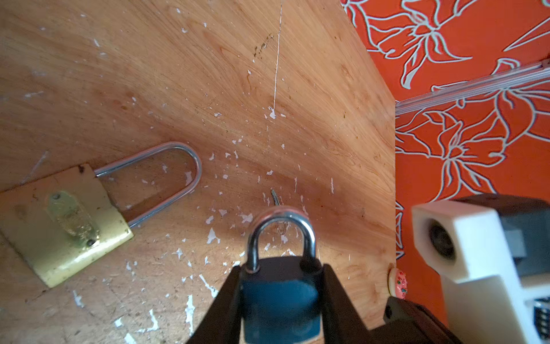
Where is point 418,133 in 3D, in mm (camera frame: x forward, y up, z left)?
(705, 108, -507)

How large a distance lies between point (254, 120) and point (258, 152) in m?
0.04

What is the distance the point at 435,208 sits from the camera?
103mm

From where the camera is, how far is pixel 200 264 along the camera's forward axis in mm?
183

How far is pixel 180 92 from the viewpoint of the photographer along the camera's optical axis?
185mm

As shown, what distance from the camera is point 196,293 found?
0.18 metres

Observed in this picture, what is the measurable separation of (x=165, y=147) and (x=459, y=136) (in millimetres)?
816

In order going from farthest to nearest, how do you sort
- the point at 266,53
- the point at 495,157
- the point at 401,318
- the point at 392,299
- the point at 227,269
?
the point at 495,157, the point at 266,53, the point at 227,269, the point at 392,299, the point at 401,318

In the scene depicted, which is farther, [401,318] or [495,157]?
[495,157]

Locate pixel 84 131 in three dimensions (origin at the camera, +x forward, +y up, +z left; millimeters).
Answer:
(137, 23, 138)

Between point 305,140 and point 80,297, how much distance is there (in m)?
0.28

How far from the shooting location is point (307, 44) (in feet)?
1.13

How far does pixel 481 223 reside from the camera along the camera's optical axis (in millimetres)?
85

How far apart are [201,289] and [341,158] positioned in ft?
1.03

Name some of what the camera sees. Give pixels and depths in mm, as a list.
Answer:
- dark blue steel-shackled padlock (279, 294): 79 mm

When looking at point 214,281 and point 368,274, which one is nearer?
point 214,281

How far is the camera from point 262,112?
0.26 meters

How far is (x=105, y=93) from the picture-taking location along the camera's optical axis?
5.77 inches
